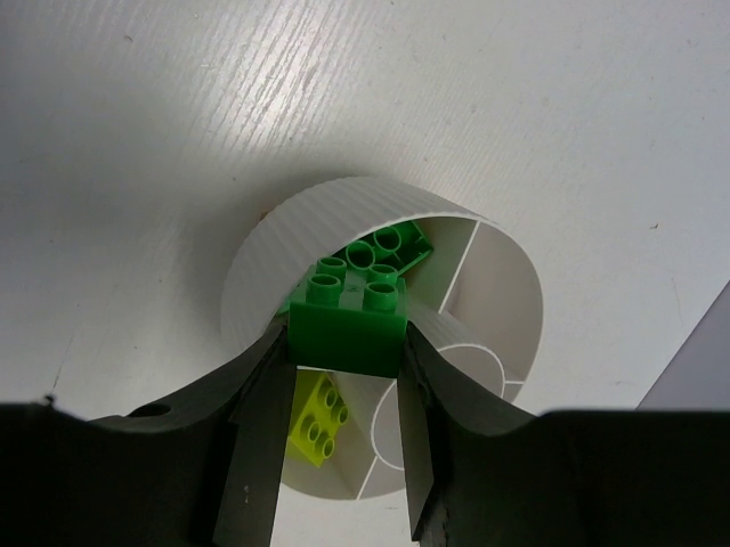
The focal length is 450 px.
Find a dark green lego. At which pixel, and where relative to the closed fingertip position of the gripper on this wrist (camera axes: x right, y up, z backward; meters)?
(348,318), offset (0.002, 0.006, 0.029)

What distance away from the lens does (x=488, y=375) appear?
0.186 m

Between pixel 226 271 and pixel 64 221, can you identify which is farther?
pixel 226 271

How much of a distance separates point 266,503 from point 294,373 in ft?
0.138

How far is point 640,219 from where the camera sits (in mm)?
364

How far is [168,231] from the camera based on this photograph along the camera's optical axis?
0.220 metres

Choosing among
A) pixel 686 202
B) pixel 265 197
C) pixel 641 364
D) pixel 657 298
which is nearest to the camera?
pixel 265 197

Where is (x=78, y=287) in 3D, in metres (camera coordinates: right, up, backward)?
(-0.139, -0.004, -0.214)

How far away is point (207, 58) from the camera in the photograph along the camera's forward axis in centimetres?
19.7

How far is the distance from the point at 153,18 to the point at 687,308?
0.515 metres

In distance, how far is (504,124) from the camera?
0.274 m

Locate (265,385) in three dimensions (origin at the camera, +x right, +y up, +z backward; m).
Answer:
(-0.022, -0.023, -0.097)

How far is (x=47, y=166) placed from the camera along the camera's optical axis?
18.9 cm

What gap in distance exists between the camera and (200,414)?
7.3 cm

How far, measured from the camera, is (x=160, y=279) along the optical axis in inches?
8.99

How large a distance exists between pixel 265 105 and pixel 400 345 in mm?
149

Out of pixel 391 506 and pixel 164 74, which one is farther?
pixel 391 506

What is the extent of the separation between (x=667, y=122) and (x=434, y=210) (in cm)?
27.5

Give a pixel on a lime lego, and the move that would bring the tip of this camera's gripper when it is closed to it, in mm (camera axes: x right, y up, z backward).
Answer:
(316, 418), offset (-14, -42, -39)
